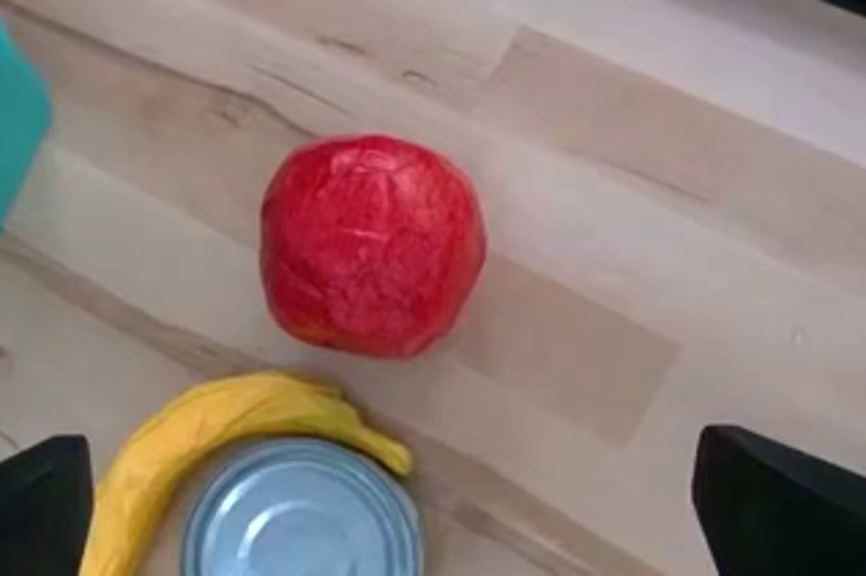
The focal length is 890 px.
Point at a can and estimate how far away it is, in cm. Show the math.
Location: (301, 530)
Edge pixels: (181, 563), (422, 563)
Span in the image = 422 - 181 = 241 px
Actual span: about 8.5 cm
Distance = focal length * actual span / span in the image = 890 * 8.5 / 241 = 31.4 cm
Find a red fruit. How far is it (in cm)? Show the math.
Location: (375, 238)
Edge pixels: (263, 245), (484, 245)
Span in the image = 484 - 263 = 221 px
Actual span: about 7.2 cm
Distance = focal length * actual span / span in the image = 890 * 7.2 / 221 = 29.0 cm
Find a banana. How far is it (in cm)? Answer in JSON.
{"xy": [247, 405], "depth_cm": 32.3}
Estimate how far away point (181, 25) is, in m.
0.391
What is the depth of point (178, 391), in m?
0.363
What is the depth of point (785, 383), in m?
0.311
